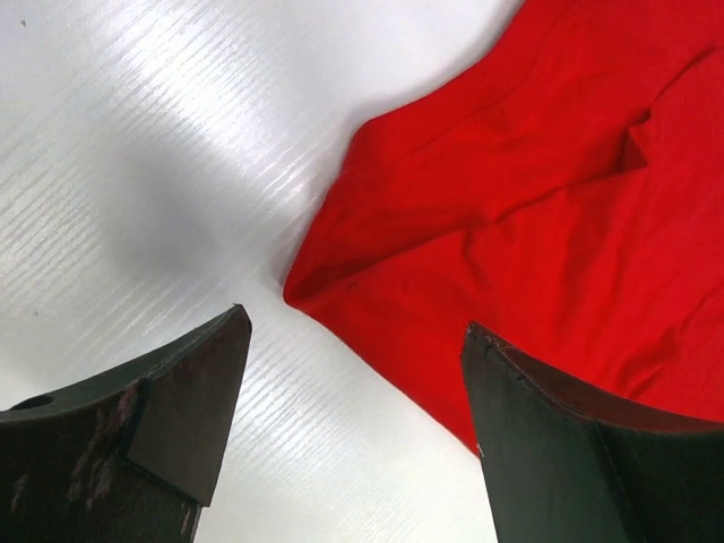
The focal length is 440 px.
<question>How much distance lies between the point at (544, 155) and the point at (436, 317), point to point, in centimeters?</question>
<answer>around 9.5 cm</answer>
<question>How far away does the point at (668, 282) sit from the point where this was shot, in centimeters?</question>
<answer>around 28.1 cm</answer>
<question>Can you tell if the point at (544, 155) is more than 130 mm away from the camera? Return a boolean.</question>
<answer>true</answer>
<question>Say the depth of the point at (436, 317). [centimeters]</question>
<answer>around 20.9 cm</answer>
